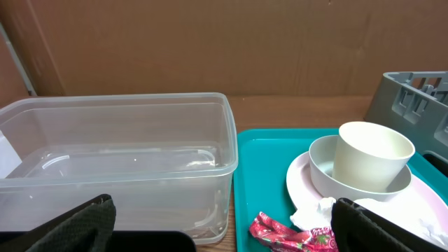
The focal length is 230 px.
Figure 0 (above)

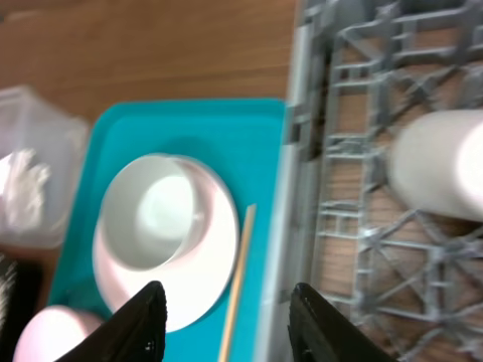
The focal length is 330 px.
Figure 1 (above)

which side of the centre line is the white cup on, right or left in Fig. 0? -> Right
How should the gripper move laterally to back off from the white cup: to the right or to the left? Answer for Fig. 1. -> Right
